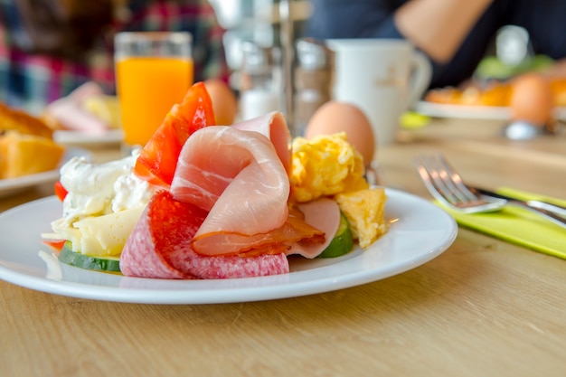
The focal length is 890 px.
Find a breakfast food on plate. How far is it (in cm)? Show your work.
Position in the image: (217, 199)
Endpoints: (43, 234), (380, 188)
Apparent size = sqrt((380 - 43)^2 + (234 - 188)^2) = 340 px
Actual size ≈ 15.6 cm
Distance from the camera = focal length * actual size / apparent size = 890 * 15.6 / 340 = 40.8 cm
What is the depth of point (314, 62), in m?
0.821
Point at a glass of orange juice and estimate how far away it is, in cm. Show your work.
Position in the image: (150, 79)
Endpoints: (128, 149), (163, 32)
Apparent size = sqrt((163 - 128)^2 + (149 - 32)^2) = 122 px
Actual size ≈ 12.0 cm
Distance from the camera = focal length * actual size / apparent size = 890 * 12.0 / 122 = 87.5 cm
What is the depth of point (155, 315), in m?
0.379
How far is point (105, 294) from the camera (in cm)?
35.0
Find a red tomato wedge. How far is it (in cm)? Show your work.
Position in the image: (174, 136)
Endpoints: (145, 179), (205, 88)
Apparent size = sqrt((205 - 145)^2 + (179 - 88)^2) = 109 px
Actual size ≈ 5.2 cm
Distance from the camera = focal length * actual size / apparent size = 890 * 5.2 / 109 = 42.5 cm
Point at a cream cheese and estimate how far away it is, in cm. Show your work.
Position in the image: (101, 188)
Endpoints: (67, 193), (157, 187)
Apparent size = sqrt((157 - 67)^2 + (193 - 187)^2) = 90 px
Actual size ≈ 4.3 cm
Distance from the camera = focal length * actual size / apparent size = 890 * 4.3 / 90 = 42.5 cm
